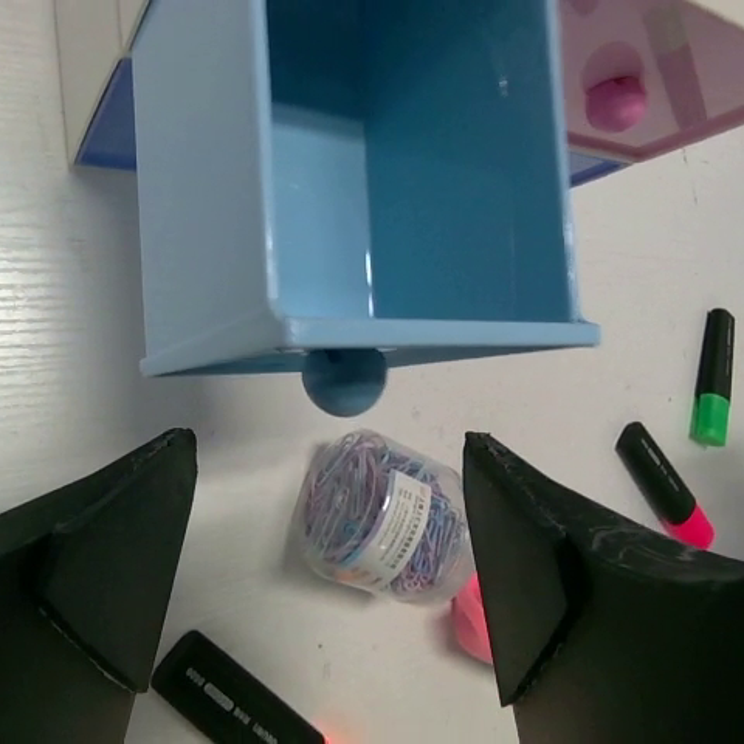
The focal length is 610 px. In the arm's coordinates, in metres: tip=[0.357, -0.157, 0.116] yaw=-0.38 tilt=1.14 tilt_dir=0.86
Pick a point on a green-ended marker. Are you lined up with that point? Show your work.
Green-ended marker: pixel (712, 394)
Spot straight below the gripper: (182, 455)
Gap right in the image ≈ 0.380 m
Gap up in the image ≈ 0.048 m
Image right, in the arm's axes = (cos(yaw), sin(yaw)) = (cos(-0.38), sin(-0.38)) = (0.929, -0.371)
Image up, in the arm's axes = (-sin(yaw), cos(yaw)) = (0.371, 0.929)
Move = gap right × image right + gap up × image up = 0.380 × (0.929, -0.371) + 0.048 × (0.371, 0.929) = (0.371, -0.096) m
Target = tip + move = (0.357, -0.157) + (0.371, -0.096) = (0.728, -0.253) m
Distance to move = √(0.371² + (-0.096)²) = 0.383 m
Lined up (within 0.02 m)? 0.383 ≥ 0.02, so no
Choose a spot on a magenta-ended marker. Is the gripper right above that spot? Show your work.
Magenta-ended marker: pixel (664, 489)
Spot straight below the gripper: (182, 455)
Gap right in the image ≈ 0.312 m
Gap up in the image ≈ -0.018 m
Image right, in the arm's axes = (cos(yaw), sin(yaw)) = (cos(-0.38), sin(-0.38)) = (0.929, -0.371)
Image up, in the arm's axes = (-sin(yaw), cos(yaw)) = (0.371, 0.929)
Move = gap right × image right + gap up × image up = 0.312 × (0.929, -0.371) + (-0.018) × (0.371, 0.929) = (0.283, -0.132) m
Target = tip + move = (0.357, -0.157) + (0.283, -0.132) = (0.640, -0.289) m
Distance to move = √(0.283² + (-0.132)²) = 0.312 m
Lined up (within 0.02 m)? 0.312 ≥ 0.02, so no
